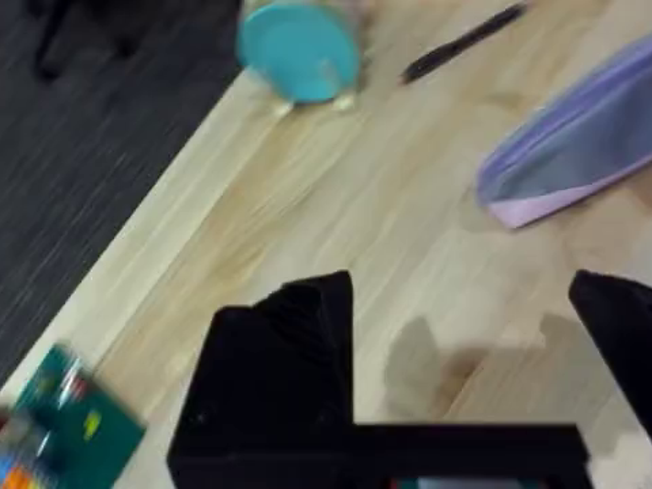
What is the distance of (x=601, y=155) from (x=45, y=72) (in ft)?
7.53

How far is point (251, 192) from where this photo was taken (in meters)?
0.53

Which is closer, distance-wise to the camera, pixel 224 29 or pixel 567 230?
pixel 567 230

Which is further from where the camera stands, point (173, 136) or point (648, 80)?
point (173, 136)

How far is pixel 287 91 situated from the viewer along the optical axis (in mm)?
525

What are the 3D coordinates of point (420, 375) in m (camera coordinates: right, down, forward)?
(0.081, 0.112, 0.417)

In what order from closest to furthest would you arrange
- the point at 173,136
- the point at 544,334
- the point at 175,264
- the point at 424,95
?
1. the point at 544,334
2. the point at 424,95
3. the point at 175,264
4. the point at 173,136

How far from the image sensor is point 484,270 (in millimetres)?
424

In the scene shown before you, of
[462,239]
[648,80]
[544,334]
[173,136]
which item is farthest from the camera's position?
[173,136]

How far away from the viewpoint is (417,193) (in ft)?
1.53

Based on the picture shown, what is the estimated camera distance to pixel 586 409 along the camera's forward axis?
366mm

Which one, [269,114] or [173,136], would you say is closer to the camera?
[269,114]

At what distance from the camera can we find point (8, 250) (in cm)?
189.0

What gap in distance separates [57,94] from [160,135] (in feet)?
1.98

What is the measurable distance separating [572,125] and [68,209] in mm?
1870

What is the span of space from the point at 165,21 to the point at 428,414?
1.99 meters

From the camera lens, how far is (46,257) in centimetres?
181.5

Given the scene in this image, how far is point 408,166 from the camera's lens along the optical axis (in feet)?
1.57

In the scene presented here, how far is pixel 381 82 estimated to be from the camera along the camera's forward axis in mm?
518

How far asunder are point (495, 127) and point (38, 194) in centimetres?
192.2

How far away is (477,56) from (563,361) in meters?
0.30

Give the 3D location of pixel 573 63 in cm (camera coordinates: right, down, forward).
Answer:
(23.0, -16.8, 45.0)

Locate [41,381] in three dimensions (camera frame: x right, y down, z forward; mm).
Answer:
(-308, 148, 551)
